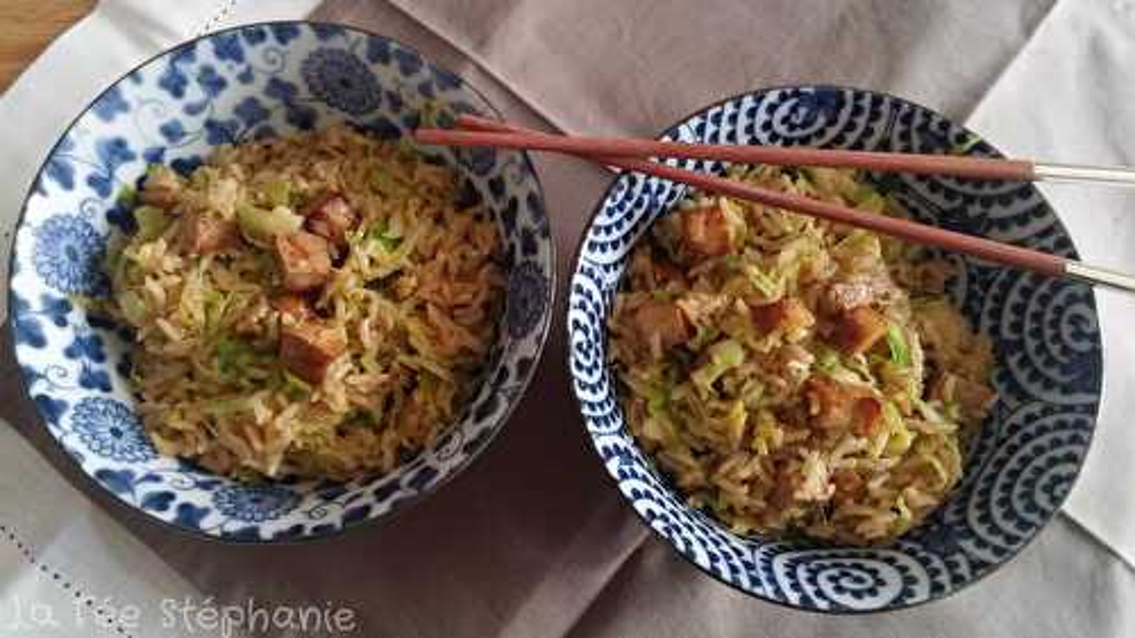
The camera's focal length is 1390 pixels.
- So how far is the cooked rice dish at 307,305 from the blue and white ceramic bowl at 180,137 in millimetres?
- Around 72 mm.
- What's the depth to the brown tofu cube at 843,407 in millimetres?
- Around 390 mm.
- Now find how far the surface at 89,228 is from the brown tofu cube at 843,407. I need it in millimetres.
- Around 228 mm.
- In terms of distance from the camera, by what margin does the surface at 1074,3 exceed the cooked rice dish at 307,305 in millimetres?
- Around 81 mm.
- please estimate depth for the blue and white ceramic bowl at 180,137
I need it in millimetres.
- Around 429 mm.
